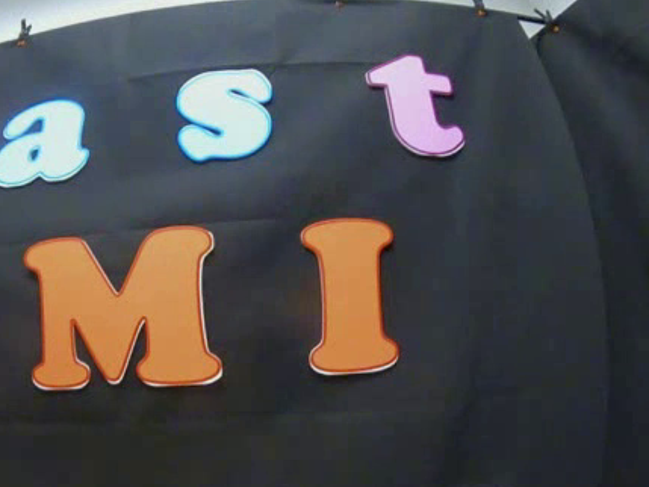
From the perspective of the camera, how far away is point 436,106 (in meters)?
0.98

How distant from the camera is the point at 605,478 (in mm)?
730

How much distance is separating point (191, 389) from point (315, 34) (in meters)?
0.89

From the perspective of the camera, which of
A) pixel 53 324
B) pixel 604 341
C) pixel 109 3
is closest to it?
pixel 53 324

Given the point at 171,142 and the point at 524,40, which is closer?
the point at 171,142

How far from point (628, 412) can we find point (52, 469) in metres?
1.08

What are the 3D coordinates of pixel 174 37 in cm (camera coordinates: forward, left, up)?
(98.1, 31.0, 55.1)

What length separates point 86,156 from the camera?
84.8 centimetres

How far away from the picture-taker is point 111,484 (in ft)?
2.22

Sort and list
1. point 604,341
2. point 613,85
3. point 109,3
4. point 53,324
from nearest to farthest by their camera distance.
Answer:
point 53,324 → point 604,341 → point 613,85 → point 109,3

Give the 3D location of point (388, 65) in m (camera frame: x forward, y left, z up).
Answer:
(0.996, -0.148, 0.446)

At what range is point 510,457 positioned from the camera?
755 millimetres

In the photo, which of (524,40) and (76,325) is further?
(524,40)

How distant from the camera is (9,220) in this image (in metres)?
0.79

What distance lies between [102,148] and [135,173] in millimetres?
100

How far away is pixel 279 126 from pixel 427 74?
37.1 centimetres

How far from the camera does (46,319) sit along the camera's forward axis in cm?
73.5

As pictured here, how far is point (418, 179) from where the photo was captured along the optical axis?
905 mm

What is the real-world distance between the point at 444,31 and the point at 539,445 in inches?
41.71

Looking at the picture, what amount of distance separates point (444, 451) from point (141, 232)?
0.69 m

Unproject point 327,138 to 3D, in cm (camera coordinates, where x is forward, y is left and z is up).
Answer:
(90.8, -1.0, 22.8)

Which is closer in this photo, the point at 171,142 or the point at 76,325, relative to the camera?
the point at 76,325

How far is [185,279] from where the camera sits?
2.576 ft
